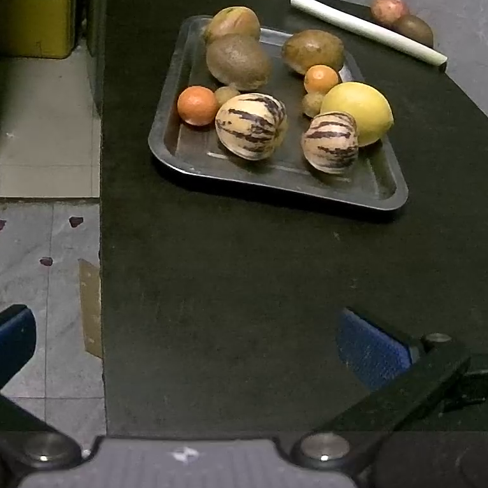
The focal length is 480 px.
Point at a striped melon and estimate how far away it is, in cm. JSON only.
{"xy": [250, 120], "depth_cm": 32.7}
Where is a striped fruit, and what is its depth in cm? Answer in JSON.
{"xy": [328, 143], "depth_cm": 33.2}
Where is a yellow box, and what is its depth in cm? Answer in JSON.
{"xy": [27, 19], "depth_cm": 169.8}
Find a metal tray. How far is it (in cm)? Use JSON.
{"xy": [374, 183], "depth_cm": 36.7}
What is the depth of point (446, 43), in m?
0.591
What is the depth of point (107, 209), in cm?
30.1
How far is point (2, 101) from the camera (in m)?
1.587
